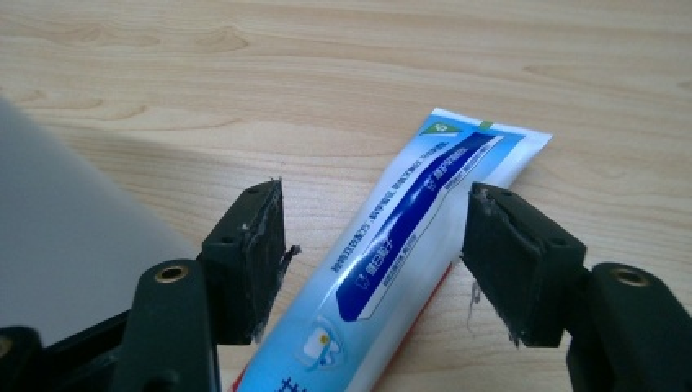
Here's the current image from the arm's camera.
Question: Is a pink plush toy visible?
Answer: no

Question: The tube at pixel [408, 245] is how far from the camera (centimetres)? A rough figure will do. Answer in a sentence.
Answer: I'd estimate 13 centimetres.

